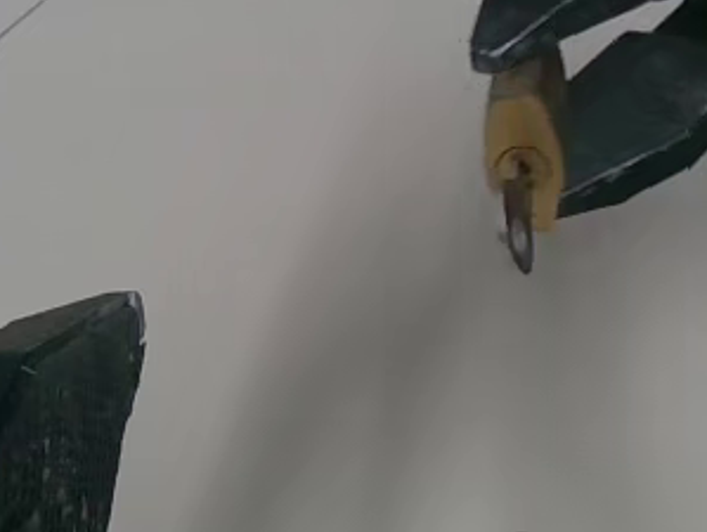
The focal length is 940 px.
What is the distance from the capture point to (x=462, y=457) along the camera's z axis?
0.258 meters

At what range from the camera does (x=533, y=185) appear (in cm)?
13.3

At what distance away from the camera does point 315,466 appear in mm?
250

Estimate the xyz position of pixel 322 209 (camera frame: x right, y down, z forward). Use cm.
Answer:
(-1.0, -2.0, 32.4)

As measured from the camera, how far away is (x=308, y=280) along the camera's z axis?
29.9 cm

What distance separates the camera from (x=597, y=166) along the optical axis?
15.0cm

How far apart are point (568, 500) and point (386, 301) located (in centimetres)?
8.3

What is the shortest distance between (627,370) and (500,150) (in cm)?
17.7

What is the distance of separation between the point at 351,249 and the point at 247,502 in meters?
0.101

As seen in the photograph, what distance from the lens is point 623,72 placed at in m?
0.173

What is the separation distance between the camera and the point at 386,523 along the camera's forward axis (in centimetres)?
24.1

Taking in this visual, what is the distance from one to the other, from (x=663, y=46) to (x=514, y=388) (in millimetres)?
129

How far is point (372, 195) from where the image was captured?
0.333 meters

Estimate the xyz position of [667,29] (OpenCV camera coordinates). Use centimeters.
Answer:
(6.2, -4.7, 18.0)

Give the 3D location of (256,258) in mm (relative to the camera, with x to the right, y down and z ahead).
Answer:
(-31, -2, 303)

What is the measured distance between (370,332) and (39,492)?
0.215 m

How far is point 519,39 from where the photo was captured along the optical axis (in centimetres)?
13.3

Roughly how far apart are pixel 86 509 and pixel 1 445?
0.061 ft
